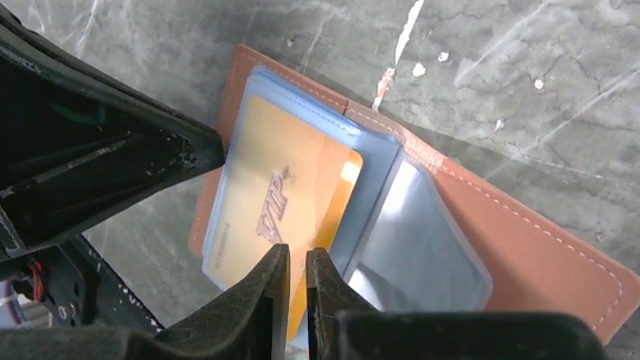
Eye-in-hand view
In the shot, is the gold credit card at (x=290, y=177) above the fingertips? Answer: Yes.
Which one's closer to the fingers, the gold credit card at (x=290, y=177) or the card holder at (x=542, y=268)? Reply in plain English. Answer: Pretty sure it's the gold credit card.
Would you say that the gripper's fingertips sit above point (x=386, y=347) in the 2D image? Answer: Yes.
